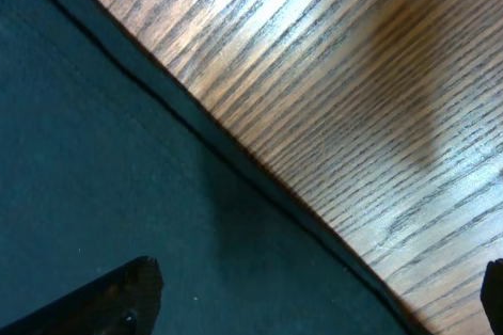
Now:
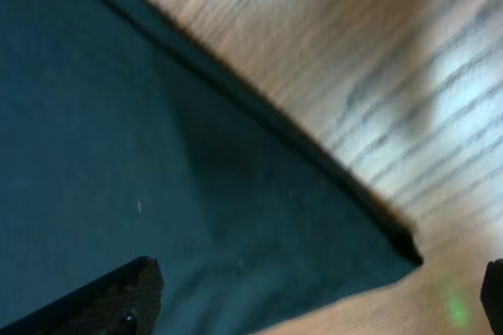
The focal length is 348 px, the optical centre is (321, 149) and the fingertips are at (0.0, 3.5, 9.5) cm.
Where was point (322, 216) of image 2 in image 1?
[358, 321]
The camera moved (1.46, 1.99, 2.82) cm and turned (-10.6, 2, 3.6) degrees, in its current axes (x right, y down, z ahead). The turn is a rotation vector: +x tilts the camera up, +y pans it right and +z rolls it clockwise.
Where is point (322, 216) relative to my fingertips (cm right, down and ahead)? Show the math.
Same point in image 1: (358, 321)
Lens distortion: small
With the camera's turn undone = (358, 321) rotated by (10.6, -2, -3.6) degrees = (352, 244)
Parallax in x = 352 - 322 = 30 px
Pixels from centre = 352 - 321 = 31 px
Depth = (focal length * move right - pixels from centre * move ahead) / parallax = (348 * 1.46 - 31 * 2.82) / 30 = (508.08 - 87.42) / 30 = 420.66 / 30 = 14.0 cm
Right of the camera = (x - centre x) * depth / focal length = (322 - 321) * 14.0 / 348 = 0.0 cm
Down from the camera = (y - centre y) * depth / focal length = (216 - 149) * 14.0 / 348 = 2.7 cm
Offset = (right, down, depth) - fingertips = (0.0, 2.7, 14.0) - (0.0, 3.5, 9.5) = (0.0, -0.8, 4.5) cm
Is that point where the fingertips would close? no
